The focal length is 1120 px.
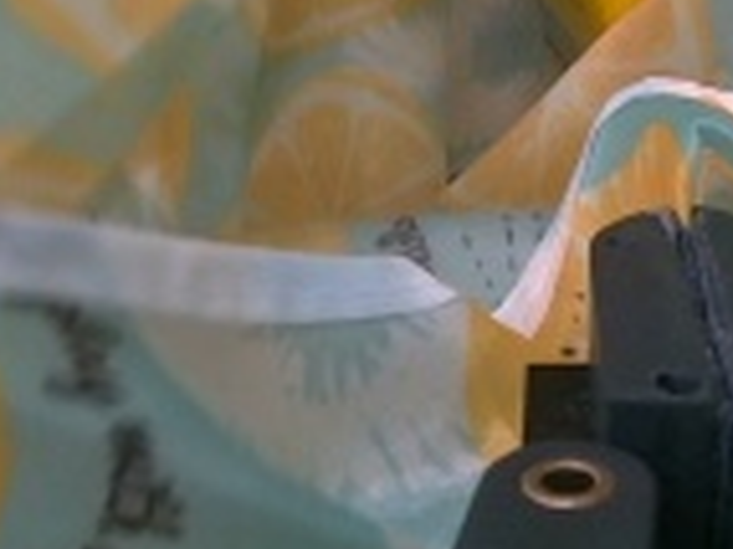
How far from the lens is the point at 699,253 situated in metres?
0.099

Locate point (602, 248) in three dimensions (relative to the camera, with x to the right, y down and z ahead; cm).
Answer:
(2.2, -0.2, 10.1)

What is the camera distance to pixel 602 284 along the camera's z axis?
93mm

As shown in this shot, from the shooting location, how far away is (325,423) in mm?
105

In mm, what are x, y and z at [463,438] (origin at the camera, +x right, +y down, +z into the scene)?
(10, 16, 109)

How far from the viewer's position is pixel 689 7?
0.134 meters

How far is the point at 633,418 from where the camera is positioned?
78mm

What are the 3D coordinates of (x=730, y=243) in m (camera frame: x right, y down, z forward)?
(0.033, -0.003, 0.097)

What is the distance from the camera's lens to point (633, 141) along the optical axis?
11.0 cm

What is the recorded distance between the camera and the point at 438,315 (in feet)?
0.345

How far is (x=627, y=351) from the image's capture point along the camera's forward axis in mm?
83

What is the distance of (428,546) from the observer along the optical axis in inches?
4.37
